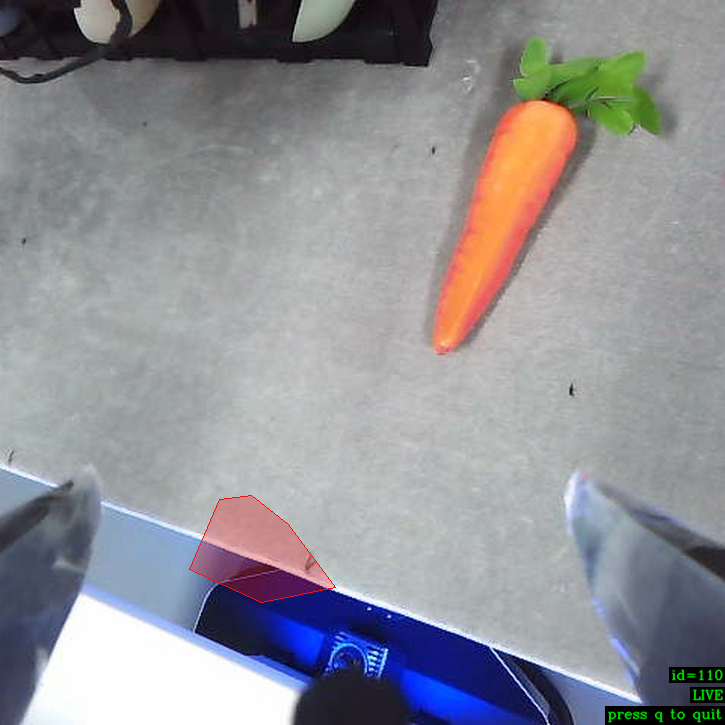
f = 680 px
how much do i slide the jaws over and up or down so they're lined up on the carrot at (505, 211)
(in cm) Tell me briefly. 8.5 centimeters to the right and 1.7 centimeters up, roughly.
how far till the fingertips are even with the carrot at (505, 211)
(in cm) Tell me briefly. Still 23.8 centimeters.
